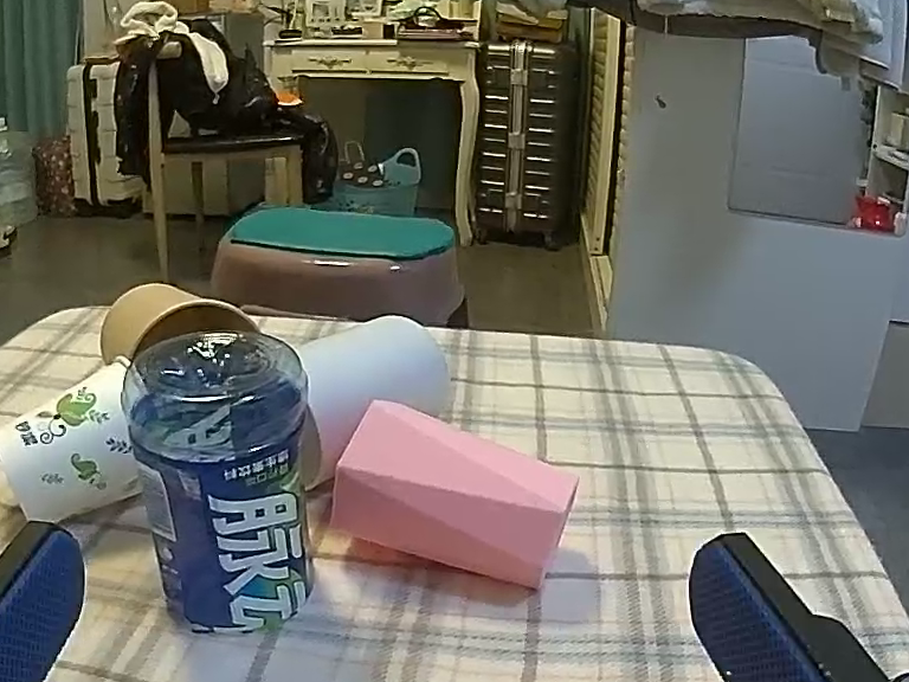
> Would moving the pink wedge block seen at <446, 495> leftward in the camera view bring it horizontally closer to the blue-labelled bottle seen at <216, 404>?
yes
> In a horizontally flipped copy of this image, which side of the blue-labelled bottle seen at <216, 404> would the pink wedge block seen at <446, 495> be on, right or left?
left
